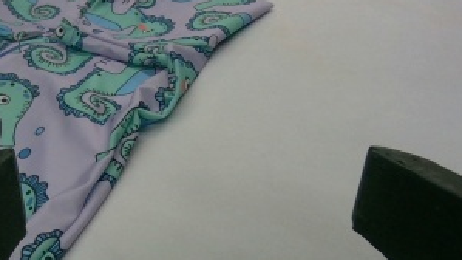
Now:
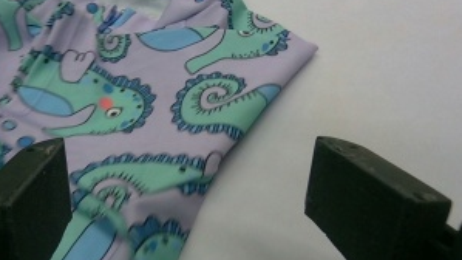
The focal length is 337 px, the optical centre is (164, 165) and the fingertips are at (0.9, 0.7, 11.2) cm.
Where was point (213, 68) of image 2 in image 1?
[211, 8]
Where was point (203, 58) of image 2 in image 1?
[205, 3]
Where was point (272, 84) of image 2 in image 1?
[247, 14]
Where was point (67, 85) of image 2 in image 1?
[116, 16]
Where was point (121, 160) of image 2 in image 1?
[158, 41]
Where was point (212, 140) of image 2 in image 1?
[212, 30]
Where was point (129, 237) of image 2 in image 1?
[169, 60]
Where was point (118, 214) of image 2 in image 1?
[162, 53]
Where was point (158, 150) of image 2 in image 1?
[180, 36]
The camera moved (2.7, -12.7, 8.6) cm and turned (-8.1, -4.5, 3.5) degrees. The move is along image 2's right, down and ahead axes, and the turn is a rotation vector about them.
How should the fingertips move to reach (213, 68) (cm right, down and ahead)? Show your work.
Match in image 1: (211, 8)
Lens distortion: small
With the camera's turn undone = (211, 8) rotated by (8.1, 4.5, -3.5) degrees = (231, -61)
Shift in y = -61 - 68 = -129 px
Pixels from centre = -61 - 165 = -226 px
Depth = (focal length × move down - pixels from centre × move ahead) / shift = (337 × (-12.7) - (-226) × 8.6) / (-129) = (-4279.9 - (-1943.6)) / (-129) = -2336.3 / (-129) = 18.1 cm
Right of the camera = (x - centre x) × depth / focal length = (213 - 164) × 18.1 / 337 = 2.6 cm
Down from the camera = (y - centre y) × depth / focal length = (68 - 165) × 18.1 / 337 = -5.2 cm
From the fingertips = (right, down, depth) - fingertips = (2.6, -5.2, 18.1) - (0.9, 0.7, 11.2) = (1.7, -5.9, 6.9) cm
Between the fingers? no
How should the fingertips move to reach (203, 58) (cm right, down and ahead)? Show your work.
Match in image 1: (205, 3)
Lens distortion: small
With the camera's turn undone = (205, 3) rotated by (8.1, 4.5, -3.5) degrees = (224, -66)
Shift in y = -66 - 58 = -124 px
Pixels from centre = -66 - 165 = -231 px
Depth = (focal length × move down - pixels from centre × move ahead) / shift = (337 × (-12.7) - (-231) × 8.6) / (-124) = (-4279.9 - (-1986.6)) / (-124) = -2293.3 / (-124) = 18.5 cm
Right of the camera = (x - centre x) × depth / focal length = (203 - 164) × 18.5 / 337 = 2.1 cm
Down from the camera = (y - centre y) × depth / focal length = (58 - 165) × 18.5 / 337 = -5.9 cm
From the fingertips = (right, down, depth) - fingertips = (2.1, -5.9, 18.5) - (0.9, 0.7, 11.2) = (1.2, -6.6, 7.3) cm
Between the fingers? no
